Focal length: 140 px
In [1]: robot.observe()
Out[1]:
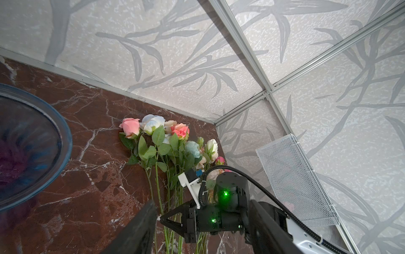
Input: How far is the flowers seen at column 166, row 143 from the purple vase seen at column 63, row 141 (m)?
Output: 0.343m.
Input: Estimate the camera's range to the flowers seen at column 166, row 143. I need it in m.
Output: 0.479m.
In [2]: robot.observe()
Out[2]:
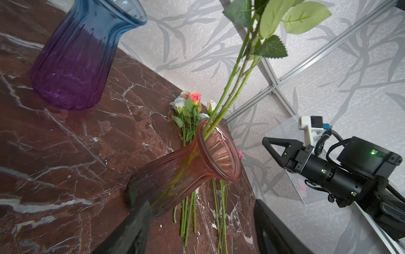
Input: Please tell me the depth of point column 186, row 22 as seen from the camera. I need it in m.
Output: 0.539m.
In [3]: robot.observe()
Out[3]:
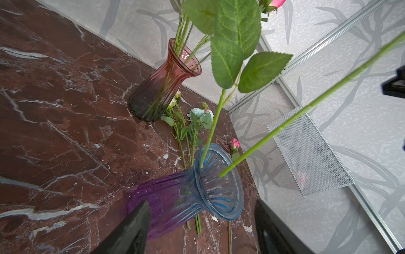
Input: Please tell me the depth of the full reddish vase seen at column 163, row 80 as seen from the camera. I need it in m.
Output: 0.358m.
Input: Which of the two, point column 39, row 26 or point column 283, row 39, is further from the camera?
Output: Point column 283, row 39.
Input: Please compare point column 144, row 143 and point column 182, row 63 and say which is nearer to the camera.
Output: Point column 182, row 63.
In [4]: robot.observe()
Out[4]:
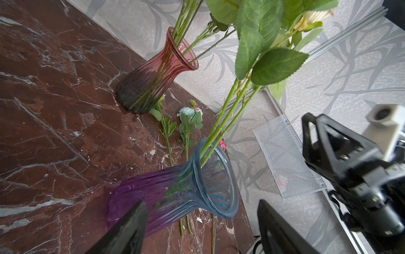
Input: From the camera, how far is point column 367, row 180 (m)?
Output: 0.189m.
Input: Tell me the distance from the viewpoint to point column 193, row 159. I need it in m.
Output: 0.171m.
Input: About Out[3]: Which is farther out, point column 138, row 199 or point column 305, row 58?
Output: Point column 305, row 58.
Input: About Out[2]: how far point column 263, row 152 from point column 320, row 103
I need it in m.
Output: 0.374m.
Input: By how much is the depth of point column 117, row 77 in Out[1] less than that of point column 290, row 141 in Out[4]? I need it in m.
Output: 0.274m.
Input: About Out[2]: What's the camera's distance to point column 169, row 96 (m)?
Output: 0.599m.
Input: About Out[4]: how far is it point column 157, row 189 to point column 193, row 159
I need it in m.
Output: 0.088m.
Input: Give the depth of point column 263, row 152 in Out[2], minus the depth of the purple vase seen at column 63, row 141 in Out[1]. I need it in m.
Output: 0.720m.
